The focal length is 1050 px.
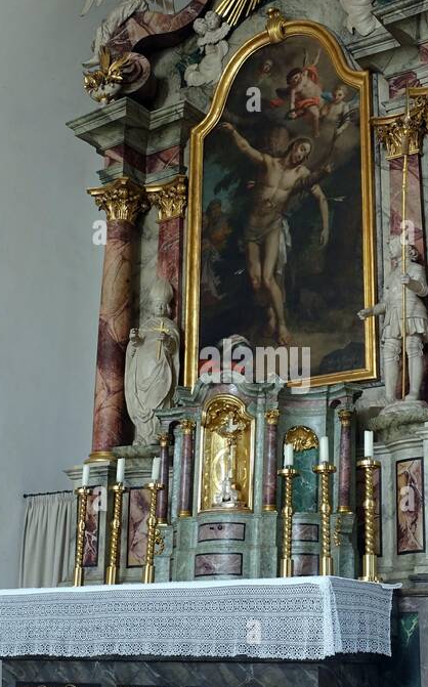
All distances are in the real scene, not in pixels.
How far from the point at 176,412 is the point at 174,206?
7.00 feet

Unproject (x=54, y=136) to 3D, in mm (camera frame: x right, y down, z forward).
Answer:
(-1447, -1876, 9823)

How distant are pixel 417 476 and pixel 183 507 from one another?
1523 millimetres

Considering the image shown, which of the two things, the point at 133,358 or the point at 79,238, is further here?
the point at 79,238

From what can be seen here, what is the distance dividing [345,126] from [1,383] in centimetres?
348

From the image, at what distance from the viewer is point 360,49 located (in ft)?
25.5

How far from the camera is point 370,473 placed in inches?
253

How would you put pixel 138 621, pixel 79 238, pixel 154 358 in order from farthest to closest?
pixel 79 238 → pixel 154 358 → pixel 138 621

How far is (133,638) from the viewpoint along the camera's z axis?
5.42m

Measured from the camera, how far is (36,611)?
591cm

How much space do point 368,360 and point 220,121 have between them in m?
2.51

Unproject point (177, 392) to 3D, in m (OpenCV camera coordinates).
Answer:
(-0.24, 0.33, 7.09)

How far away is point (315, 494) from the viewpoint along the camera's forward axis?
668 centimetres

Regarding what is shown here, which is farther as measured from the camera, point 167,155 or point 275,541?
point 167,155

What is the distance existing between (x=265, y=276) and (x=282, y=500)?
1965mm

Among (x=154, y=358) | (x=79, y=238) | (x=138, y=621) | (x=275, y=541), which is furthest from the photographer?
(x=79, y=238)

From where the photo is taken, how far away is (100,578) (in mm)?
7673

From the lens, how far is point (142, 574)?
7435mm

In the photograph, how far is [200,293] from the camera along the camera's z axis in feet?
26.9

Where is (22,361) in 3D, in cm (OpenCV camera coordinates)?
(-163, 16, 904)

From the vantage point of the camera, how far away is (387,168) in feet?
24.9

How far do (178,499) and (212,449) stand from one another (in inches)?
16.5

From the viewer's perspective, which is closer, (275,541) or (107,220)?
(275,541)
